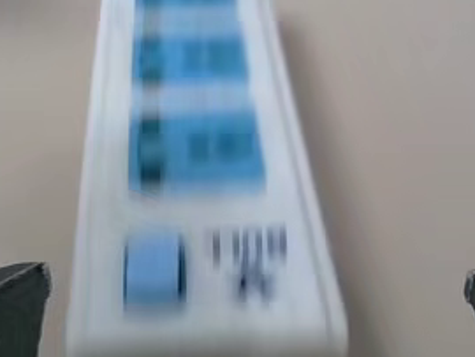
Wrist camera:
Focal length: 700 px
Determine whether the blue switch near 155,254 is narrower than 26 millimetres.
Yes

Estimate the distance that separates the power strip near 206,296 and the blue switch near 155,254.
15 millimetres

